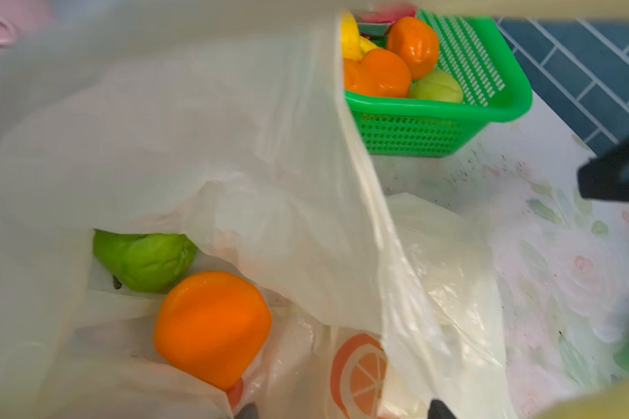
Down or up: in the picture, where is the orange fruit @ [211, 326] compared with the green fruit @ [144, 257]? down
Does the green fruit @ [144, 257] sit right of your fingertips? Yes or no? no
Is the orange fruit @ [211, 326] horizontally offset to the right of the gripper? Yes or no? no
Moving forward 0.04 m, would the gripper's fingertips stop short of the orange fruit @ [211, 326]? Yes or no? yes
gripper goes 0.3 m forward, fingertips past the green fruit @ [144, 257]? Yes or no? yes
